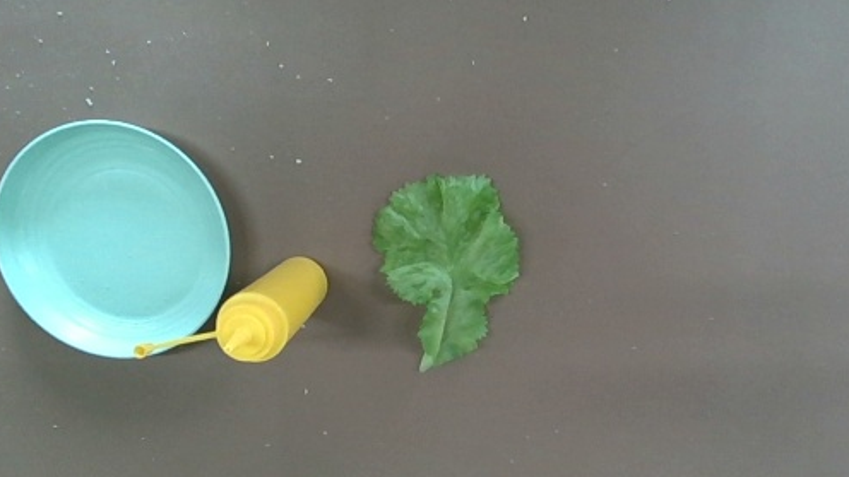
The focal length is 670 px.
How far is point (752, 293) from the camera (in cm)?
56.0
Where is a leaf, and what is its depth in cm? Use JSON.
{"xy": [447, 245], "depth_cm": 54.8}
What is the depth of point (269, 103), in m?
0.538
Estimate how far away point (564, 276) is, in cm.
56.1
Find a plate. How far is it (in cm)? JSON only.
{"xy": [108, 219], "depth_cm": 55.5}
